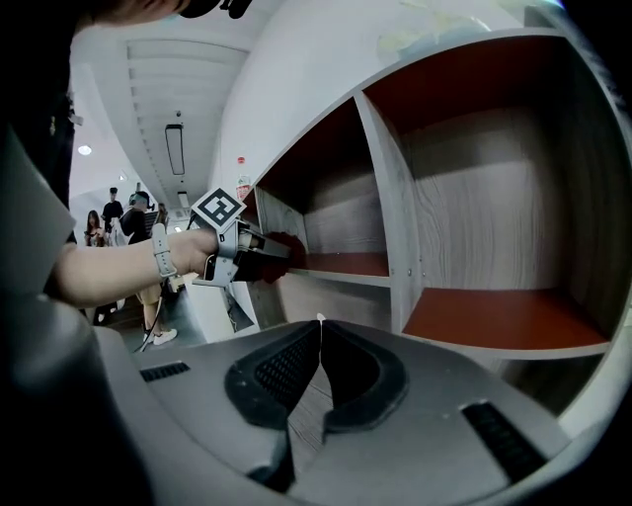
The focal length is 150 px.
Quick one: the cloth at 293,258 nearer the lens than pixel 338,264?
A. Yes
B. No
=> B.
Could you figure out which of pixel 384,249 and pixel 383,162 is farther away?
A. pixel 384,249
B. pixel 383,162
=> A.
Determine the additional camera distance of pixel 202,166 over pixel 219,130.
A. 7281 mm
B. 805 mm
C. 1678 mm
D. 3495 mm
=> B.
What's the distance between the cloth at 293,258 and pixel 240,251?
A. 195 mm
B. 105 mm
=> B.
